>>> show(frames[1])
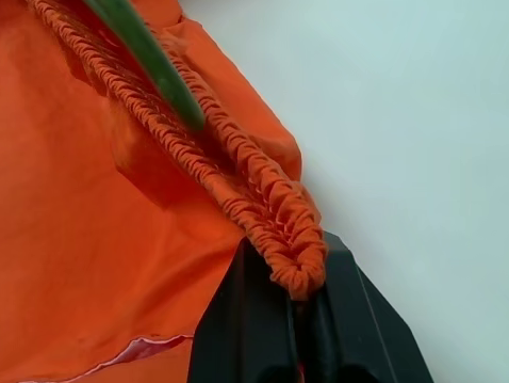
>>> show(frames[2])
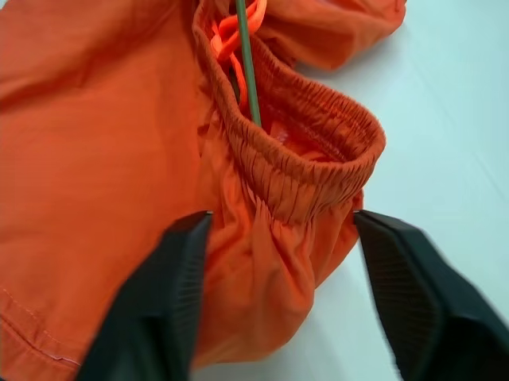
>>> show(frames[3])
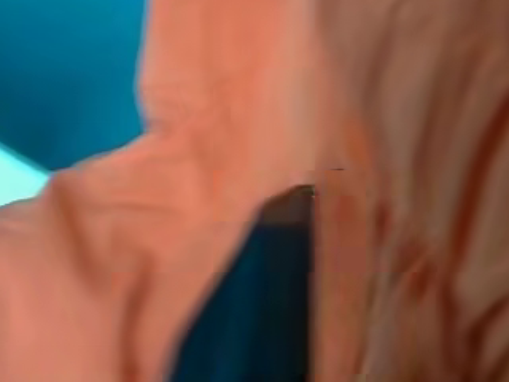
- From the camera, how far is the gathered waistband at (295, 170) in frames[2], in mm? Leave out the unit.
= 99
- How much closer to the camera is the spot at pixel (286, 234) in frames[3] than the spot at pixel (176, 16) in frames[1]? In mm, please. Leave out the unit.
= 126
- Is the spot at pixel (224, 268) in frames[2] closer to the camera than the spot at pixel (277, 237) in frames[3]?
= no
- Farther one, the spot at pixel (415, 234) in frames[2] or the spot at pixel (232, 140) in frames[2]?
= spot at pixel (232, 140) in frames[2]
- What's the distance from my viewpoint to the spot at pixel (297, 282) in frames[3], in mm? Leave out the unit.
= 73
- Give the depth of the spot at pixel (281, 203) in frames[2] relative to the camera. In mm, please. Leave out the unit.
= 105
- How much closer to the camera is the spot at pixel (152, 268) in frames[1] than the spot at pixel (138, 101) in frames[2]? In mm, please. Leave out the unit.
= 36
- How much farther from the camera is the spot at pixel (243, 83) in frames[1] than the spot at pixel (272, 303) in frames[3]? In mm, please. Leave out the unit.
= 94
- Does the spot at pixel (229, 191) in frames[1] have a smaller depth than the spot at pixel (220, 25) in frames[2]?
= yes
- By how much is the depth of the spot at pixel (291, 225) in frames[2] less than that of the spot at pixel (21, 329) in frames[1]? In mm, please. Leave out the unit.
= 34
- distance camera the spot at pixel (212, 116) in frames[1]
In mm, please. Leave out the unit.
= 87
